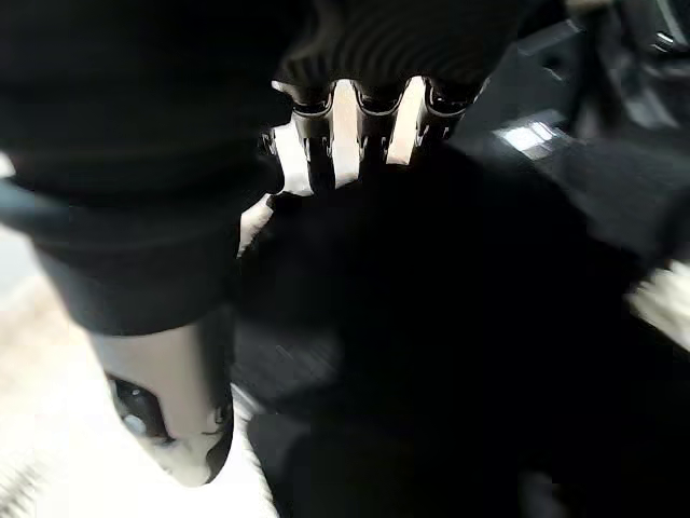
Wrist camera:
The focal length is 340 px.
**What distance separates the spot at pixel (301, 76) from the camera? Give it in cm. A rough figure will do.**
7 centimeters

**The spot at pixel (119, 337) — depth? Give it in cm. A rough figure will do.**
6 centimeters

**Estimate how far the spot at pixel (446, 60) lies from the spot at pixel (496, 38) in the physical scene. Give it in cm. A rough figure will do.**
1 centimeter

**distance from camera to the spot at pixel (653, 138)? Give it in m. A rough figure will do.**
0.15 meters

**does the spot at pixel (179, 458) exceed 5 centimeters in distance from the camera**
yep

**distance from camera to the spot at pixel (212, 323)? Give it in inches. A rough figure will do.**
3 inches

